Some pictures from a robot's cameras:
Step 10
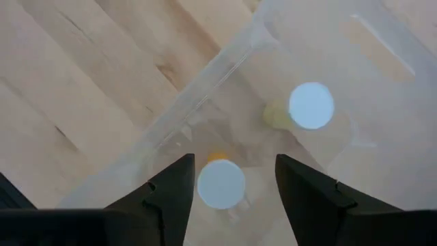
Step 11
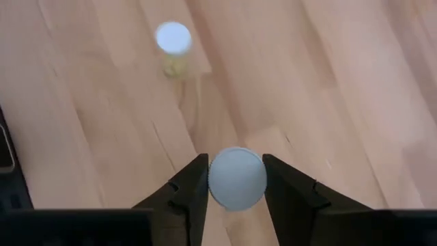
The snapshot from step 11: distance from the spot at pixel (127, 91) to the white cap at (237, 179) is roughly 0.171 m
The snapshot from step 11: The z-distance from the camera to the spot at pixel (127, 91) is 0.222 m.
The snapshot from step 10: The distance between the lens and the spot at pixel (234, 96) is 0.189 m.
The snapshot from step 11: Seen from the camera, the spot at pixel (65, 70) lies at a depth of 0.215 m.
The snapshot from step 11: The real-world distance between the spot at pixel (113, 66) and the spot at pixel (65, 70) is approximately 0.045 m.
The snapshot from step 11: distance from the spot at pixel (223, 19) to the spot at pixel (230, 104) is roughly 0.099 m
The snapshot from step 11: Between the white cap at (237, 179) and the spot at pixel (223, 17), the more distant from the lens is the spot at pixel (223, 17).
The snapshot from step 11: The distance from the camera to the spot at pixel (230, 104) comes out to 0.239 m.
